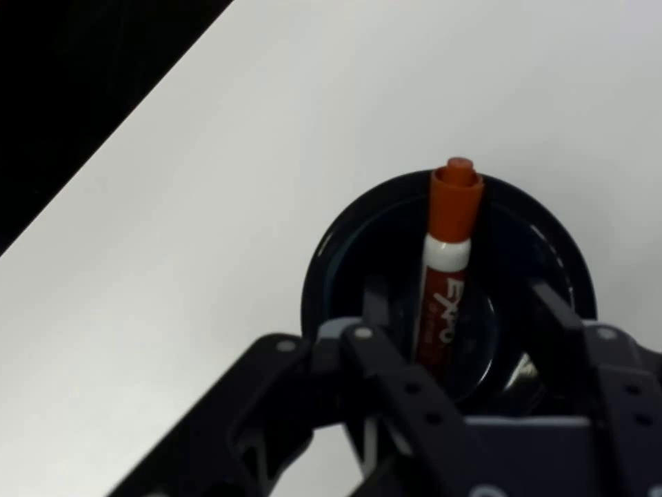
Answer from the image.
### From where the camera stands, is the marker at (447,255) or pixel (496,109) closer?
The marker at (447,255)

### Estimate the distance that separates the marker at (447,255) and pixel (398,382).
About 3.5 inches

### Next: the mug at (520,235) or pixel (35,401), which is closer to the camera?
The mug at (520,235)

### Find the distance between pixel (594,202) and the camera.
About 10.8 inches

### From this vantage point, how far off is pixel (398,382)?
About 3.8 inches

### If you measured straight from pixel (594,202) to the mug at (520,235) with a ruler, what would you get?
About 4.7 inches

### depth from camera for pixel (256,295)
About 10.5 inches

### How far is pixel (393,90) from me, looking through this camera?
About 11.6 inches

